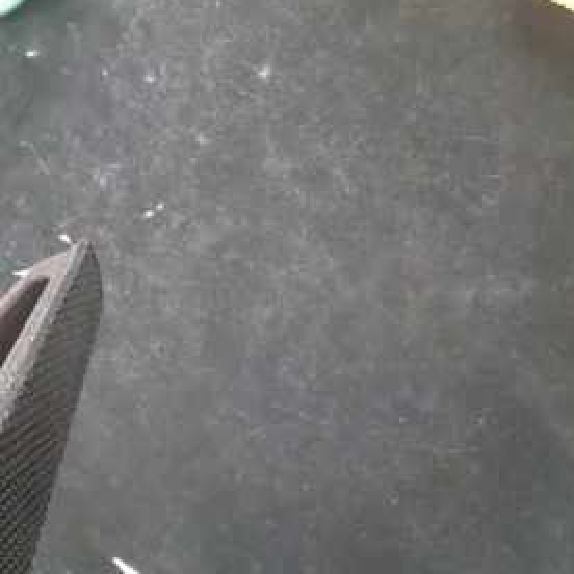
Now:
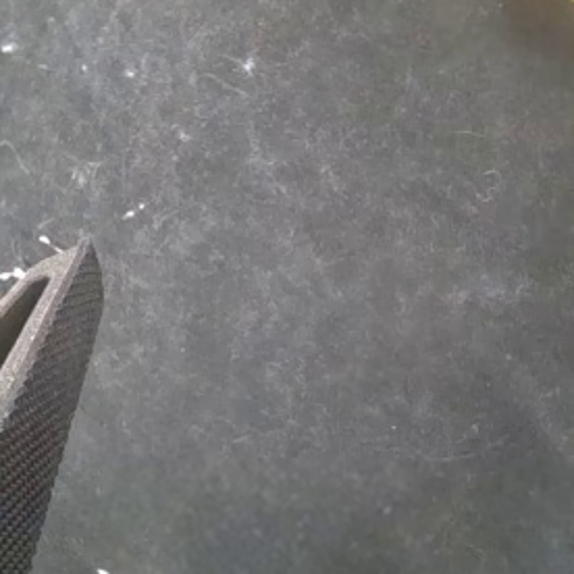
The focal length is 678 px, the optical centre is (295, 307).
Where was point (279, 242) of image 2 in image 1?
[293, 242]
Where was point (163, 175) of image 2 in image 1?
[181, 177]
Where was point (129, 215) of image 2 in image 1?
[148, 215]
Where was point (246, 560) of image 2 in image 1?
[258, 549]
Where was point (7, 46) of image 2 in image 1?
[31, 52]
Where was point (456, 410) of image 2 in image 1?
[463, 404]
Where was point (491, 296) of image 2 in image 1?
[497, 295]
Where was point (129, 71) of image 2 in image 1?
[149, 77]
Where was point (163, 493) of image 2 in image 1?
[178, 484]
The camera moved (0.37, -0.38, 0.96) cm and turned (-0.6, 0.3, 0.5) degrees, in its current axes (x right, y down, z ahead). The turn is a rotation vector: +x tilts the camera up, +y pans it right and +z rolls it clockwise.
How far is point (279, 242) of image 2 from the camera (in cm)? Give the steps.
Match in image 1: (293, 242)
Lens distortion: small
Corrected for the turn = (293, 242) rotated by (0.6, -0.3, -0.5) degrees = (289, 235)
Shift in x = 289 - 279 = 10 px
Pixels from centre = 289 - 295 = -6 px
Depth = (focal length * move right - pixels from centre * move ahead) / shift = (678 * 0.37 - (-6) * 0.96) / 10 = (250.86 - (-5.76)) / 10 = 256.62 / 10 = 25.7 cm
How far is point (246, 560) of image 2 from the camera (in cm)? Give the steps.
Match in image 1: (258, 549)
Lens distortion: small
Corrected for the turn = (258, 549) rotated by (0.6, -0.3, -0.5) degrees = (257, 541)
Shift in y = 541 - 560 = -19 px
Pixels from centre = 541 - 307 = 234 px
Depth = (focal length * move down - pixels from centre * move ahead) / shift = (678 * (-0.38) - 234 * 0.96) / (-19) = (-257.64 - 224.64) / (-19) = -482.28 / (-19) = 25.4 cm
